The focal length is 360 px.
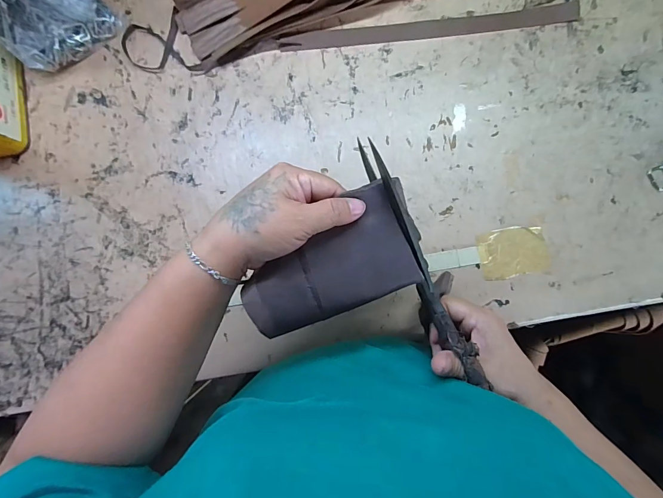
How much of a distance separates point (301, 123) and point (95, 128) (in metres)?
0.24

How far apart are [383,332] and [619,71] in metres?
0.38

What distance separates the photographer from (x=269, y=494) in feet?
0.59

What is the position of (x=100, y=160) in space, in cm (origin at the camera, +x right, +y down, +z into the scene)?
(-26.5, -10.2, 42.5)

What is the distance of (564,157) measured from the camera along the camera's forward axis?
0.37 m

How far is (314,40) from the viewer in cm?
41.2

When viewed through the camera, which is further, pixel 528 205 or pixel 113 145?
pixel 113 145

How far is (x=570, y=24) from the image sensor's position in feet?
1.26

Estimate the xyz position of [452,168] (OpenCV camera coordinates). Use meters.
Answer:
(0.135, -0.089, 0.386)

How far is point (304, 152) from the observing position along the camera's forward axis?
0.40 meters

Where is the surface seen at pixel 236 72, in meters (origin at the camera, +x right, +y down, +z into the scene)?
(-0.109, -0.204, 0.418)

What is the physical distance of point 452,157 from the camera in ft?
1.27

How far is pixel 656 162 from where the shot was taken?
363 millimetres

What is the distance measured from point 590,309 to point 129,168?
53.3 centimetres

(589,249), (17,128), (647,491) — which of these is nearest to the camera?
(647,491)

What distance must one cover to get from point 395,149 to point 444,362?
0.782 ft

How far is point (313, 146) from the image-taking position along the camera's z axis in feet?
1.32

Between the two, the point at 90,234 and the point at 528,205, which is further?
the point at 90,234

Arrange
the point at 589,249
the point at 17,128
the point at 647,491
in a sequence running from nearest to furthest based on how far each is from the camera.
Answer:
1. the point at 647,491
2. the point at 589,249
3. the point at 17,128

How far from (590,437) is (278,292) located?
0.28m

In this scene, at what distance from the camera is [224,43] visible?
41.4 centimetres

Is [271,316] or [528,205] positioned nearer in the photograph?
[271,316]

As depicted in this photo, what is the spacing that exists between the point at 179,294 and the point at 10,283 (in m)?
0.33
